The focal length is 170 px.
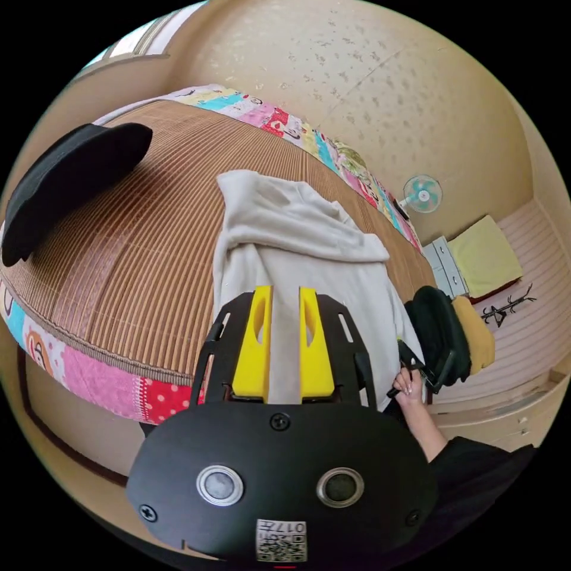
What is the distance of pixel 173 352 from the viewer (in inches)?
7.17

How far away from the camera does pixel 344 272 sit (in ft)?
1.399

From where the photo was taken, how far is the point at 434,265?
2.093m

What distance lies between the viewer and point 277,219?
32.3 centimetres

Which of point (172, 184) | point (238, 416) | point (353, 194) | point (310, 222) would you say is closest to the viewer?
point (238, 416)

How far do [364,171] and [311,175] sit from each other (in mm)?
980

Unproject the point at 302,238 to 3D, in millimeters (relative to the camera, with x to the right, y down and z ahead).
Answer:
(31, -117, 358)

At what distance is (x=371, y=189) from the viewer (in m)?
1.153

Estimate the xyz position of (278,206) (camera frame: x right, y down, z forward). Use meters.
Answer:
(-0.022, -0.194, 0.352)

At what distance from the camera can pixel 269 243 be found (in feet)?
1.035

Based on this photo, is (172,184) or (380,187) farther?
(380,187)

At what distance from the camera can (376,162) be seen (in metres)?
1.348

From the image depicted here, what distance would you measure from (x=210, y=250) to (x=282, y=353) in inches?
8.20

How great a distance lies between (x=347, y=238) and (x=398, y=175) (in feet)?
6.149

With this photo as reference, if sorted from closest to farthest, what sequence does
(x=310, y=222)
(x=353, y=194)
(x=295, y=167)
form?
(x=310, y=222)
(x=295, y=167)
(x=353, y=194)

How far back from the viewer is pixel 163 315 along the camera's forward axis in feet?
0.630

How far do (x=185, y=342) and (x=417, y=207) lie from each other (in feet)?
7.421

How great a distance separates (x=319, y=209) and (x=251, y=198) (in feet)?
0.742

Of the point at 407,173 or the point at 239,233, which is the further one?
the point at 407,173

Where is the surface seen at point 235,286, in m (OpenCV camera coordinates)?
(-0.081, -0.008, 0.253)

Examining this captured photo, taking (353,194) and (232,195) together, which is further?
(353,194)

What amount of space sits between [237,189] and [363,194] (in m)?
1.031

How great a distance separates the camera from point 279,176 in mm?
474
